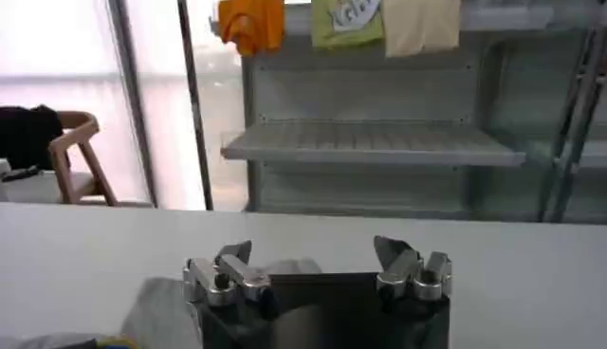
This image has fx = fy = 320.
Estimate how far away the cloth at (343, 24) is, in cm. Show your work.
Actual size ≈ 18.1 cm
Endpoints: (312, 24), (381, 24)
Size in the image = 381 - 312 = 69 px
Distance from the camera = focal length × actual size / size in the image = 320 × 18.1 / 69 = 83.9 cm
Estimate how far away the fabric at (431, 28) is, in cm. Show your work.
Actual size ≈ 19.1 cm
Endpoints: (384, 28), (459, 28)
Size in the image = 459 - 384 = 75 px
Distance from the camera = focal length × actual size / size in the image = 320 × 19.1 / 75 = 81.5 cm
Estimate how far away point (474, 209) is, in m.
1.283
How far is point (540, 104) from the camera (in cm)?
107.9
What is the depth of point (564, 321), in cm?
26.0
